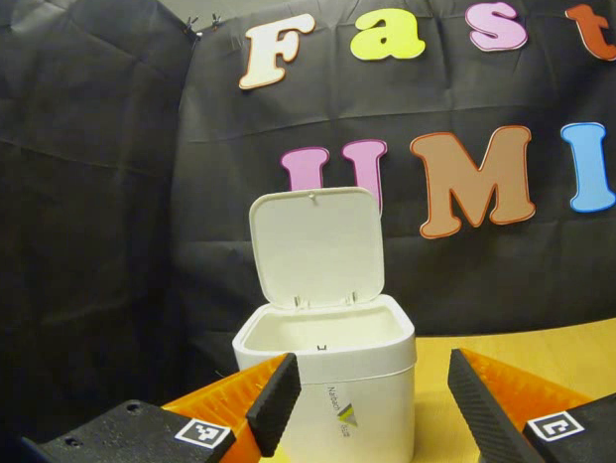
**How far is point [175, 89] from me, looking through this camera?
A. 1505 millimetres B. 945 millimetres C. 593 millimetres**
B

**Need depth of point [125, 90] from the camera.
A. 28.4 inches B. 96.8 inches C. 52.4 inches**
A

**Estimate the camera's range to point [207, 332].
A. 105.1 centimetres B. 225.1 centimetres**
A

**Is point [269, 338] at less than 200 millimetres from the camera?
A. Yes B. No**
B

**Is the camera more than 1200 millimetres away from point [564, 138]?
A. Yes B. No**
B

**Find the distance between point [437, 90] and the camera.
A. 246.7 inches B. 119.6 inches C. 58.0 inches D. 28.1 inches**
D

